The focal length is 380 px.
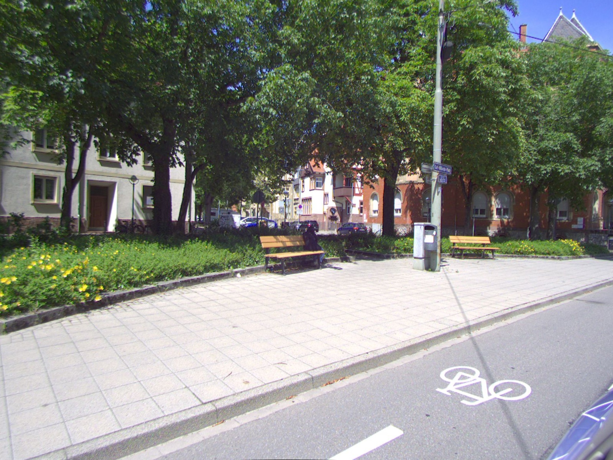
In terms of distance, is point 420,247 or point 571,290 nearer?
point 571,290

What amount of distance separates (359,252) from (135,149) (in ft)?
29.0

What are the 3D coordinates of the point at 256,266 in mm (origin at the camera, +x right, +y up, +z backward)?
(-1161, -813, -8780)

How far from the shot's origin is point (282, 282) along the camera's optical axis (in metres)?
7.61

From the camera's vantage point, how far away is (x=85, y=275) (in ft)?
17.1

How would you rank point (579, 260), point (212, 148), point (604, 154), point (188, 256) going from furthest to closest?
point (604, 154) → point (579, 260) → point (212, 148) → point (188, 256)

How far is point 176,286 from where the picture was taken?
6.57 metres

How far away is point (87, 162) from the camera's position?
2424 cm

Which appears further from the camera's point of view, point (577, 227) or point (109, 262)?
point (577, 227)

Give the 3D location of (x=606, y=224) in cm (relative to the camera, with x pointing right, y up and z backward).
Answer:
(2904, 58, -3825)

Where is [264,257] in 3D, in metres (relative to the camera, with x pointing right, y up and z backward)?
(-1.06, -0.64, -9.39)

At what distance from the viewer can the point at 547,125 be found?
20.2 metres

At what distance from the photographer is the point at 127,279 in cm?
590

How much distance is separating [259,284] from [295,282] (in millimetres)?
805

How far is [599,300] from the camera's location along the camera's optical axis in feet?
26.9

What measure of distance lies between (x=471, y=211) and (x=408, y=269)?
83.4 ft

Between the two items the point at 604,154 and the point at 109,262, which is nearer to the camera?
the point at 109,262

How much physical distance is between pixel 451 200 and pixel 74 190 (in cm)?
3109

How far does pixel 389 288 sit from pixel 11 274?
629cm

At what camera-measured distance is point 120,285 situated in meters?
5.76

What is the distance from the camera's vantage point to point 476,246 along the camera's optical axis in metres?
14.9

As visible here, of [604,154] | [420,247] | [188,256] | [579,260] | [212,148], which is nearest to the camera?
[188,256]

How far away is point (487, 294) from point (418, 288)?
131 centimetres
